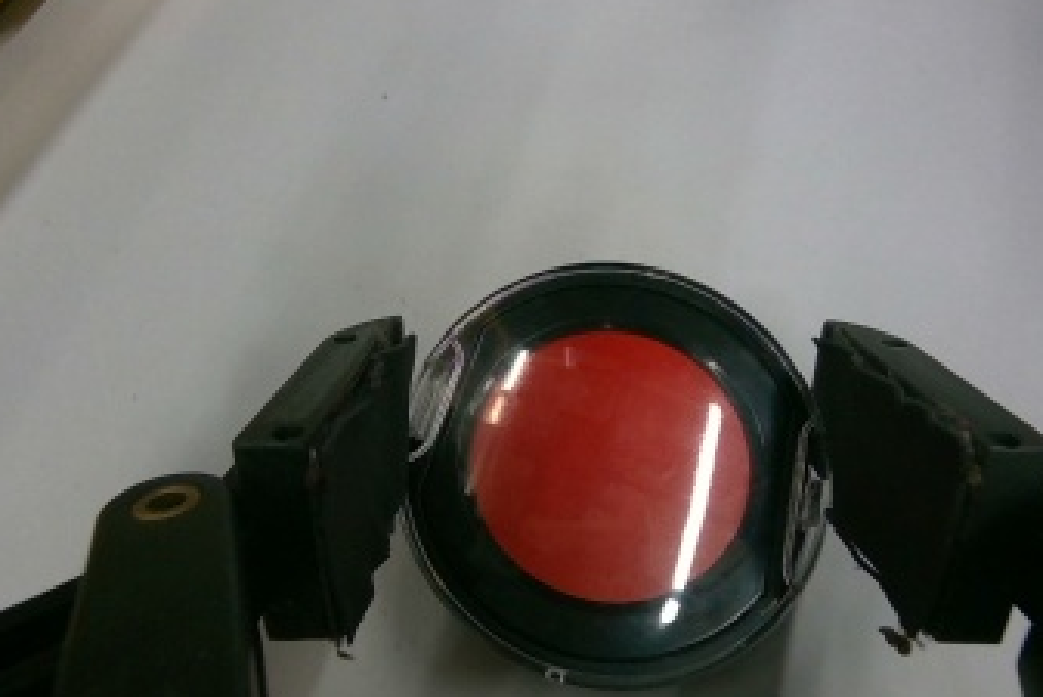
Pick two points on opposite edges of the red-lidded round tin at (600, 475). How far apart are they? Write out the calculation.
Real size: about 5.0 cm
Edge pixels: (413, 475), (818, 475)
Apparent size = 818 - 413 = 405 px
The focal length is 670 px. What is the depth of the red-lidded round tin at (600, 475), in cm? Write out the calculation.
Distance from the camera = focal length * real size / apparent size = 670 * 5.0 / 405 = 8.3 cm
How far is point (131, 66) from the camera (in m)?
0.156
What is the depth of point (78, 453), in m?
0.117
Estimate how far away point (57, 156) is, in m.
0.145
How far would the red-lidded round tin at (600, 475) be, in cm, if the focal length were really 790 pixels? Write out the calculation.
Distance from the camera = focal length * real size / apparent size = 790 * 5.0 / 405 = 9.8 cm
